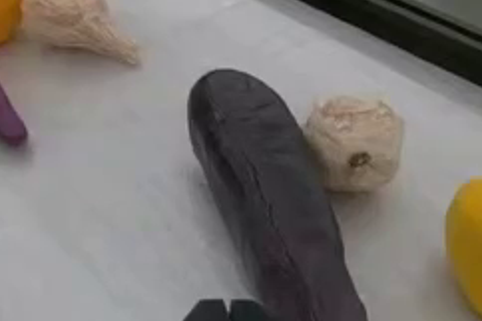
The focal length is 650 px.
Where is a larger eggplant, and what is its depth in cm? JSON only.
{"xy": [279, 218], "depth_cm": 22.3}
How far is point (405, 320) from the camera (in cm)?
23.0
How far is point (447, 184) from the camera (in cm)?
27.8
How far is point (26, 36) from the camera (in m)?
0.37
